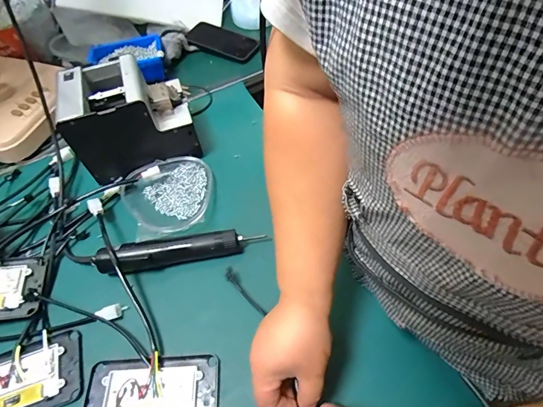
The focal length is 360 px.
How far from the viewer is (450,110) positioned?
17.9 centimetres

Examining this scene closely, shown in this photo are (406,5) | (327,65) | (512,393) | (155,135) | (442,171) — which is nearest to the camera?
(406,5)

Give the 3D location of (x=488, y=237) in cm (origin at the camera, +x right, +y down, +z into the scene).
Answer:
(12.3, 1.9, 20.4)

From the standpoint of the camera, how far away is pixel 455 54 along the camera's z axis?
0.17 m

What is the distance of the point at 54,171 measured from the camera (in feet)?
2.12

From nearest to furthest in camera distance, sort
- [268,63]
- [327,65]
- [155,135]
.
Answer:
[327,65] < [268,63] < [155,135]

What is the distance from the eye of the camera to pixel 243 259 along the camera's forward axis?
52.2cm

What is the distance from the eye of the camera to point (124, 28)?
877 millimetres

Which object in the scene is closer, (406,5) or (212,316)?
(406,5)

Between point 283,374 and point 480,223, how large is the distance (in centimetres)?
22.5

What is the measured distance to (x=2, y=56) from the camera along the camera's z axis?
805 millimetres

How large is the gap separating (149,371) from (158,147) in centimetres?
33.0

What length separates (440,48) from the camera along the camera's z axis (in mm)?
171

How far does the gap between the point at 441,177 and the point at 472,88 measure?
53 millimetres

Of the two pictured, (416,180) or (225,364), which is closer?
(416,180)

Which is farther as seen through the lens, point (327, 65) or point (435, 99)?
point (327, 65)

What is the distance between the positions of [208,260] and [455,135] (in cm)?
40.3

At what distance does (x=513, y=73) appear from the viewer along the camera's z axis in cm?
15.3

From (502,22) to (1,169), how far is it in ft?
2.54

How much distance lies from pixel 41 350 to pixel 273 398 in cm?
32.2

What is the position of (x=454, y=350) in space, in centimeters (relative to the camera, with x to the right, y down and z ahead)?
(18.3, 14.7, 36.1)

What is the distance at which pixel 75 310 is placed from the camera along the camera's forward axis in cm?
48.7

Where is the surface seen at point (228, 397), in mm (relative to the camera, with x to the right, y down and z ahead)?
(-50, 227, 422)
